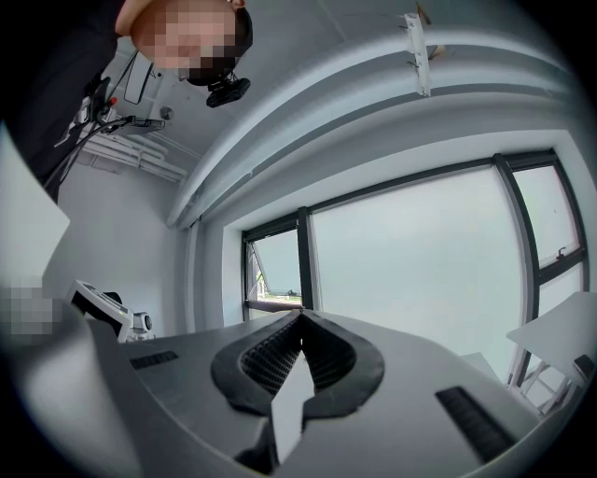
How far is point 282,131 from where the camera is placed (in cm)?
68.4

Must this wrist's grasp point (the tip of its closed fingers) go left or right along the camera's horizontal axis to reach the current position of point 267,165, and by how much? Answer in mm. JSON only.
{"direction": "left", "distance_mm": 252}

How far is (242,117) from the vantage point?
0.57 meters

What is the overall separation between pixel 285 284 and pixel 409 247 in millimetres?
1235

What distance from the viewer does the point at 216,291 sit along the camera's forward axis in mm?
1386

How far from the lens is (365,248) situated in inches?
37.51

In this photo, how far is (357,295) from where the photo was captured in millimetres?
930

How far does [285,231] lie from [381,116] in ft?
3.87

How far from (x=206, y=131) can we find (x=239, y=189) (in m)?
1.45

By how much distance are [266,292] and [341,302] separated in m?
1.03

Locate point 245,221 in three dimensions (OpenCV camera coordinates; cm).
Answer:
(-57.5, -17.7, 140.5)

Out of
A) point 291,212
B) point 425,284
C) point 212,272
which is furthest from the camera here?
point 212,272

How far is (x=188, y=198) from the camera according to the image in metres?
1.17

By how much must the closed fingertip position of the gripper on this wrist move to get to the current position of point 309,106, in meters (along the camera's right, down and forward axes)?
(0.048, -0.734, 0.468)

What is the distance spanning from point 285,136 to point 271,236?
39.73 inches

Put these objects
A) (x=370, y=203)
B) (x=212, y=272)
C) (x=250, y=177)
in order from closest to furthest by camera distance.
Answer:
(x=370, y=203), (x=250, y=177), (x=212, y=272)

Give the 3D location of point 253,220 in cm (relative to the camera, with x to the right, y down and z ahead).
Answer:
(-48.9, -18.4, 139.3)

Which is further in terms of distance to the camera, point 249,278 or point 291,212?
point 249,278

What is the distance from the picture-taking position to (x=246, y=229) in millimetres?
1640

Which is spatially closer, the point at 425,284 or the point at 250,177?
the point at 425,284

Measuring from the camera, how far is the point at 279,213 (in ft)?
4.21

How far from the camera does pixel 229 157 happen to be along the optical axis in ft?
5.24

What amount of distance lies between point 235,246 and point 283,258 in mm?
594

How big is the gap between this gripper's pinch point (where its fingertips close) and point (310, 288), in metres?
1.00

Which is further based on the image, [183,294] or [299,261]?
[183,294]

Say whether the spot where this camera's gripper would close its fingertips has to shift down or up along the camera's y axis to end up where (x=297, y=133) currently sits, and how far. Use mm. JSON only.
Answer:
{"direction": "up", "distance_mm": 653}

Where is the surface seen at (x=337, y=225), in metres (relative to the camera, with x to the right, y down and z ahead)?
(0.284, -0.106, 1.097)
